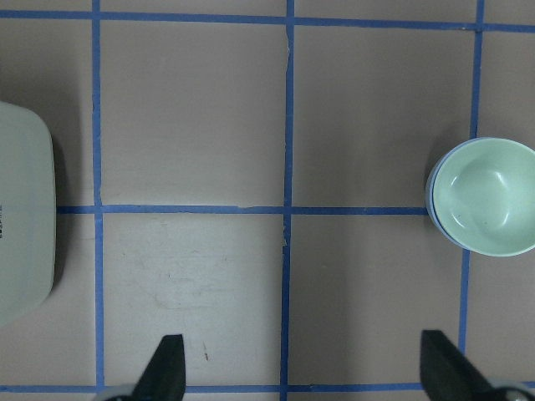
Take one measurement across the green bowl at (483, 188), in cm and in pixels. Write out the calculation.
Actual size ≈ 13.6 cm
Edges: (483, 138), (483, 253)
Size in pixels = 253 - 138 = 115 px
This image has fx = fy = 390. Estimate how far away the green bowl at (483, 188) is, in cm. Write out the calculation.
Distance from the camera = focal length · actual size / size in pixels = 390 · 13.6 / 115 = 46.1 cm
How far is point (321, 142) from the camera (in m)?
0.498
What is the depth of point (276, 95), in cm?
49.2
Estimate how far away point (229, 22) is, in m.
0.483
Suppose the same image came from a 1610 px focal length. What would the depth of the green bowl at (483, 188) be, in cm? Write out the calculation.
Distance from the camera = focal length · actual size / size in pixels = 1610 · 13.6 / 115 = 190.4 cm
